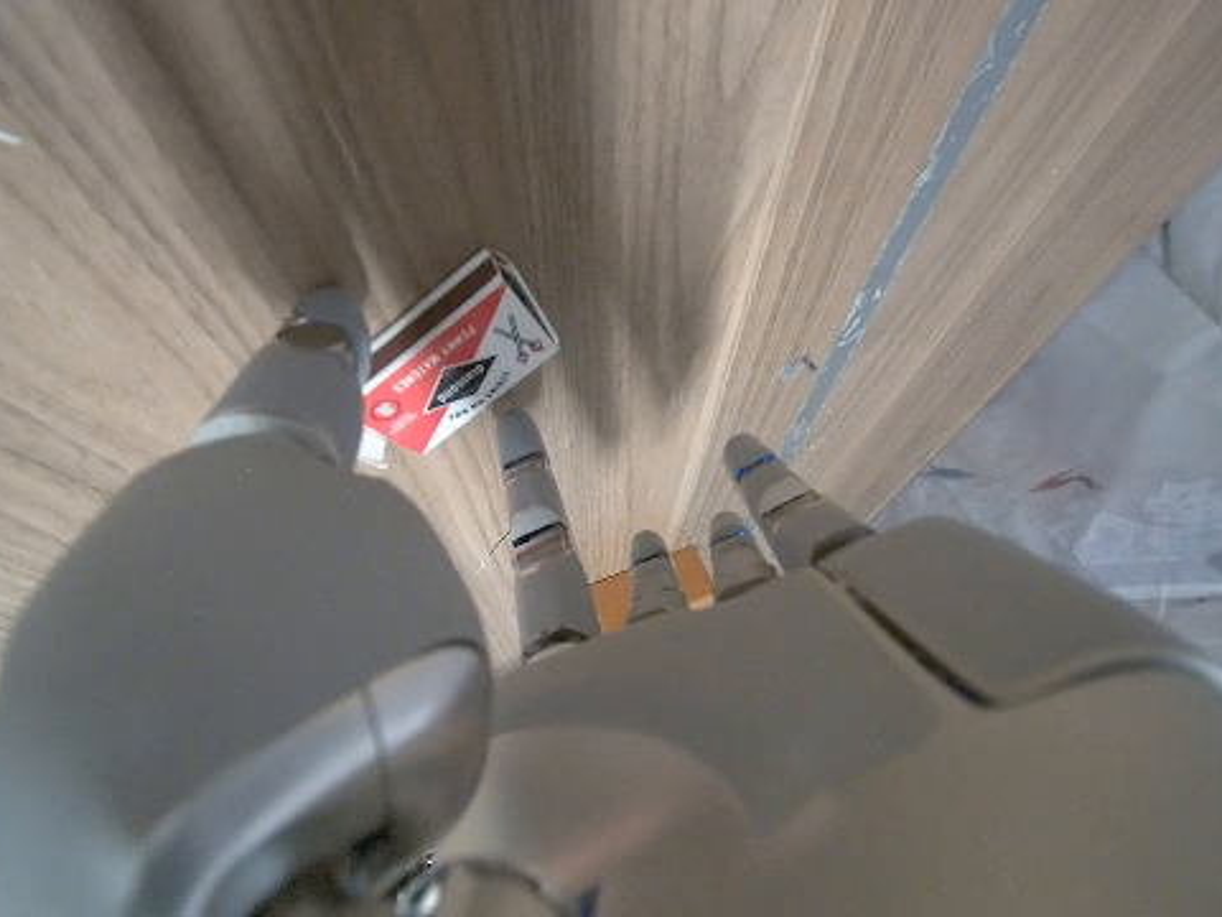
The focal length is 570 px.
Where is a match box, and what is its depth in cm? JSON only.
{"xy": [454, 355], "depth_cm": 14.8}
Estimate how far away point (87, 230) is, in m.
0.102
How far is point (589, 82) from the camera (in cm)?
12.3
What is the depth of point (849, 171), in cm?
18.4
